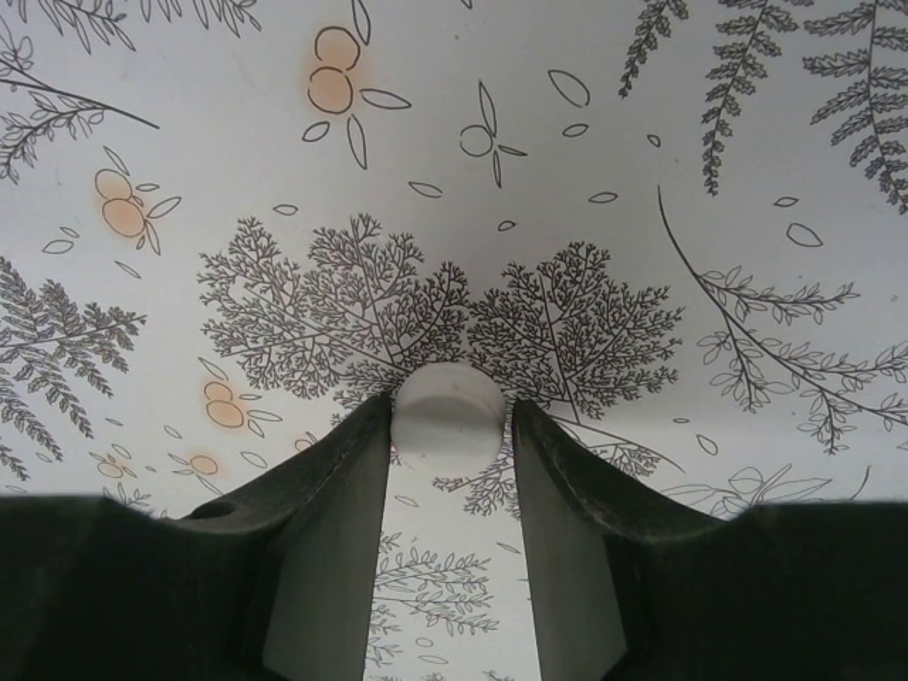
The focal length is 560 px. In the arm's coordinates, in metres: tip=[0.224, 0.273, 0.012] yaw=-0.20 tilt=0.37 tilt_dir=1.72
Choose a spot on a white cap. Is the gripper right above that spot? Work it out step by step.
White cap: pixel (449, 412)
Going straight down, the gripper lands at: (450, 410)
Gap right in the picture: about 0.000 m
Gap up in the picture: about 0.004 m
Picture right, in the arm's axes = (cos(yaw), sin(yaw)) = (cos(-0.20), sin(-0.20)) = (0.980, -0.199)
Picture up, in the arm's axes = (-sin(yaw), cos(yaw)) = (0.199, 0.980)
Move = gap right * picture right + gap up * picture up = 0.000 * (0.980, -0.199) + 0.004 * (0.199, 0.980) = (0.001, 0.004) m
Goal = tip + move = (0.224, 0.273) + (0.001, 0.004) = (0.225, 0.277) m
Distance to move = sqrt(0.001^2 + 0.004^2) = 0.004 m
Lined up (within 0.02 m)? 0.004 < 0.02, so yes
